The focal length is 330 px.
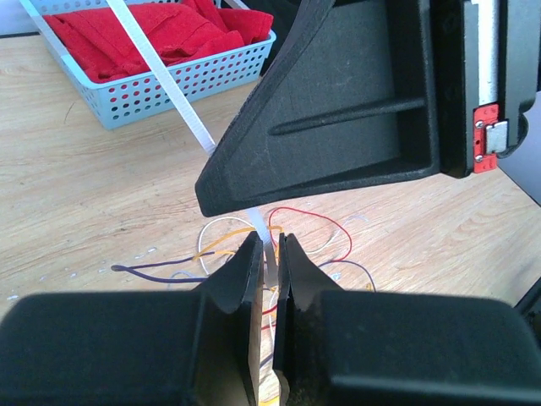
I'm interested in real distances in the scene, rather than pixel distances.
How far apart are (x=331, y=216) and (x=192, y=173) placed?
0.198 m

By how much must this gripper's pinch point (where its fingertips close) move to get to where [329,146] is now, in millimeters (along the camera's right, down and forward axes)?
(27, -38, -33)

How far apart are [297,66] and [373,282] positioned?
356mm

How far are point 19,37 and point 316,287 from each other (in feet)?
2.020

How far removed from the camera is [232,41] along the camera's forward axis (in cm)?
47.0

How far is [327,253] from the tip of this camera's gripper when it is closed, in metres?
0.293

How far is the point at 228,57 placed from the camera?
18.55 inches

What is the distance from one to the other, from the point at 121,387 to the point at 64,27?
544 millimetres

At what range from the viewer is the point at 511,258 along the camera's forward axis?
507 mm

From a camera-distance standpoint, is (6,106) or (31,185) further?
(6,106)

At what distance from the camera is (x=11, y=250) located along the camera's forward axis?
33.3 cm

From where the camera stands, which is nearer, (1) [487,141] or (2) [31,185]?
(1) [487,141]

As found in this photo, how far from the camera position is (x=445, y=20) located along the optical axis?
90 millimetres

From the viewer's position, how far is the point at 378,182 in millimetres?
113

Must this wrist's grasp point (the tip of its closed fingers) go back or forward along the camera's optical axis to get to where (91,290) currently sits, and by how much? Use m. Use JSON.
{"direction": "forward", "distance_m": 0.183}

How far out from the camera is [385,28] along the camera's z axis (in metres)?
0.105

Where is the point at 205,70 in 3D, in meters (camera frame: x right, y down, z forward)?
(-0.092, -0.187, 0.463)

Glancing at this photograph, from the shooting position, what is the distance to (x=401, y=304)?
3.3 centimetres

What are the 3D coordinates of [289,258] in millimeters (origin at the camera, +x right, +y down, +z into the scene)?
(6, 18, 107)

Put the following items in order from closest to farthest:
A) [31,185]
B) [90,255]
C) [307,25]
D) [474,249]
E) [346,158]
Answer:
[307,25], [346,158], [90,255], [31,185], [474,249]

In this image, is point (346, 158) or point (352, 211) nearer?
point (346, 158)

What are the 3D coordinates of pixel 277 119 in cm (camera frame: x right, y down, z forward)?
(0.2, -2.8, 11.1)

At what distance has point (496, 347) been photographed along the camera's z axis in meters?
0.031

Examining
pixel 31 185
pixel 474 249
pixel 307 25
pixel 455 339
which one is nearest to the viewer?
pixel 455 339

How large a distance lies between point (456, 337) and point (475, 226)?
581 mm

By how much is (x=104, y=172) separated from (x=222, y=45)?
0.785 ft

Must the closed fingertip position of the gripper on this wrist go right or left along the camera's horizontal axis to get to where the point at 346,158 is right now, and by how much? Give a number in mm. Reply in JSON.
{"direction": "right", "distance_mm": 33}
